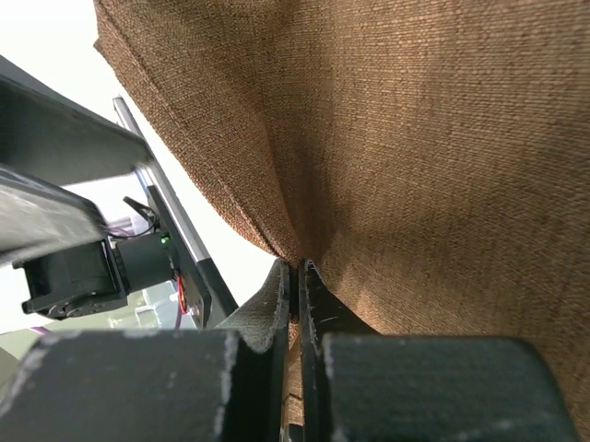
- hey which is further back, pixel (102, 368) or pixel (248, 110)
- pixel (248, 110)
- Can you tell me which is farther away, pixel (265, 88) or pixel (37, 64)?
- pixel (37, 64)
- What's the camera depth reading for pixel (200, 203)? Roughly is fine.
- about 0.34 meters
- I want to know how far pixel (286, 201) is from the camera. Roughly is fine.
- about 0.16 meters
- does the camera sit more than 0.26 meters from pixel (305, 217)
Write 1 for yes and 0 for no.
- 0
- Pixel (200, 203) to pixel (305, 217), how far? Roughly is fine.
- about 0.20 meters
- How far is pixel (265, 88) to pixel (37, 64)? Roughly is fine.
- about 0.52 meters
